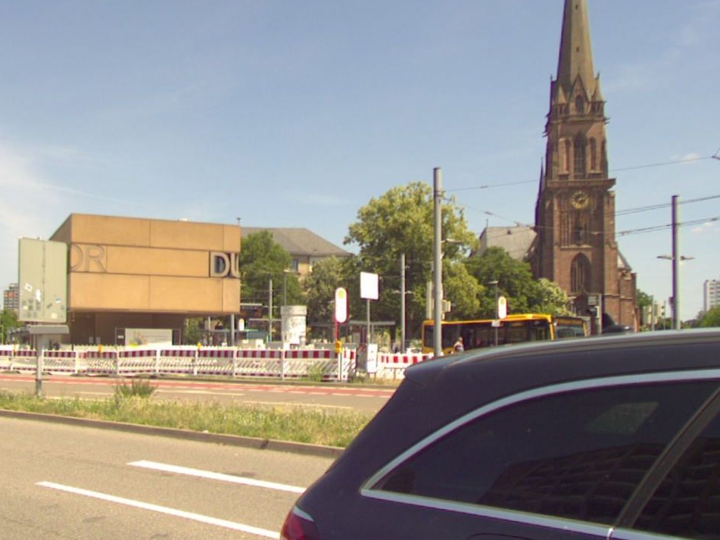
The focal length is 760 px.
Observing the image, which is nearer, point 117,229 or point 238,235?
point 117,229

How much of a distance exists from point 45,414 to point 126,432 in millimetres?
2446

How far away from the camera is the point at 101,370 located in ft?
97.8

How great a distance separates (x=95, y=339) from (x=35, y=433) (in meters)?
30.7

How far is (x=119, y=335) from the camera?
132 feet

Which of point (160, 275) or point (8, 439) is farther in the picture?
point (160, 275)

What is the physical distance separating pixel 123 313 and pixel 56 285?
917 inches

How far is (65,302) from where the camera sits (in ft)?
49.2

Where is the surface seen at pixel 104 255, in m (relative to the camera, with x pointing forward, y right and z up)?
(36.95, -13.22, 0.77)

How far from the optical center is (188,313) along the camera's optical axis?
3893cm

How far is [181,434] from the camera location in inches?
390

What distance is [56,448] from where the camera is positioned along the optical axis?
9.06 m

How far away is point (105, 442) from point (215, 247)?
1210 inches

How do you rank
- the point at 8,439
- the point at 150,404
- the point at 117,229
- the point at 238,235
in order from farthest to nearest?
1. the point at 238,235
2. the point at 117,229
3. the point at 150,404
4. the point at 8,439

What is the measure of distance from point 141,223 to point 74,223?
136 inches

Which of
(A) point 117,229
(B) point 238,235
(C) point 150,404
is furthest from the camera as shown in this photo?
(B) point 238,235

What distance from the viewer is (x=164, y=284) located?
3841 centimetres

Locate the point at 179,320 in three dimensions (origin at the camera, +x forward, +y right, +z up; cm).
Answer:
(4269, -1071, -279)

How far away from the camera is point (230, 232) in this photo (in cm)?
4050

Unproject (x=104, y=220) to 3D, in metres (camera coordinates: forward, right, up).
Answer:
(37.11, -13.24, 2.53)

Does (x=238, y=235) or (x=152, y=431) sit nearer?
(x=152, y=431)

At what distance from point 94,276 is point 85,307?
5.27ft

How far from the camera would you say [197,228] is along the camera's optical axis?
130 ft
